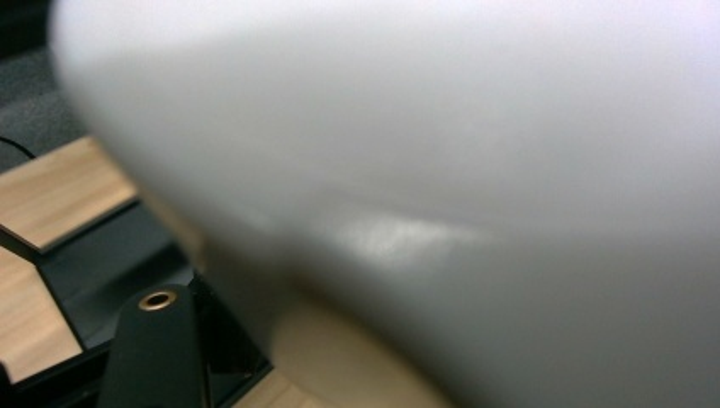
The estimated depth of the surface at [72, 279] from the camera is 30 cm.
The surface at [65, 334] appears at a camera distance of 28 cm.
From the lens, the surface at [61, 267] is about 30 cm away.
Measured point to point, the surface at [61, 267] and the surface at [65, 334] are 6 cm apart.
